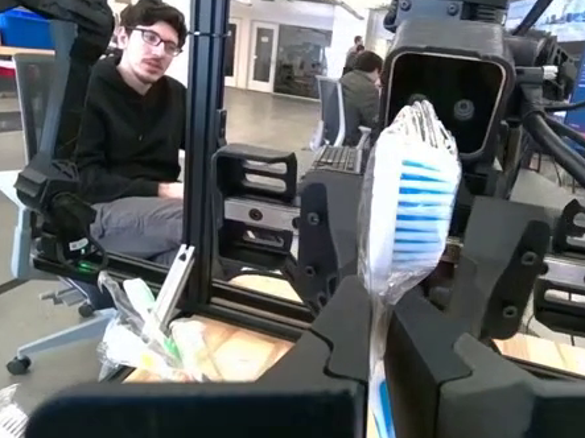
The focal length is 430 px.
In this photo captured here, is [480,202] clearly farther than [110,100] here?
No

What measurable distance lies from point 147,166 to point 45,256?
80.4cm

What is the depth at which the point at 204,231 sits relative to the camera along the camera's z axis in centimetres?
59.8

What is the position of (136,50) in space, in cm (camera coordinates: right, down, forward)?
(-44.7, -48.7, 128.4)

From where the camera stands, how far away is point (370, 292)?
0.092 metres

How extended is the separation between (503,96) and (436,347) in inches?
5.07

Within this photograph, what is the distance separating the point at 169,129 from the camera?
1.492 metres

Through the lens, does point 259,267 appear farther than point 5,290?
No

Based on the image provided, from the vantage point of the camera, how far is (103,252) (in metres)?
0.744

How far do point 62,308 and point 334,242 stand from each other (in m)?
2.151

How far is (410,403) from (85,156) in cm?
145.8

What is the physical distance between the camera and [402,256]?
9.0cm

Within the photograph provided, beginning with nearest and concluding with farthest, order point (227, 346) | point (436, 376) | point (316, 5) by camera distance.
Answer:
point (436, 376) → point (227, 346) → point (316, 5)

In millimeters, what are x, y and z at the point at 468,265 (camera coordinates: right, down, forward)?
(64, 17, 151)

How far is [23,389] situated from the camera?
1550 mm

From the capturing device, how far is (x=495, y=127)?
0.165m

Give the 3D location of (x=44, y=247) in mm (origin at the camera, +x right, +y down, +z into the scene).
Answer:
(-389, 45, 710)

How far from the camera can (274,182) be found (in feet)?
0.630

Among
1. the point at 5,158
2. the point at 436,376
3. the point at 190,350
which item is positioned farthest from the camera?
the point at 5,158

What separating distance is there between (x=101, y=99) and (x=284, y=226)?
1343 mm

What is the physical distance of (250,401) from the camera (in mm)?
35

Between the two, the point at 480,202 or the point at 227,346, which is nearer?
the point at 480,202

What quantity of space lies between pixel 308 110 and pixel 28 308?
3588mm
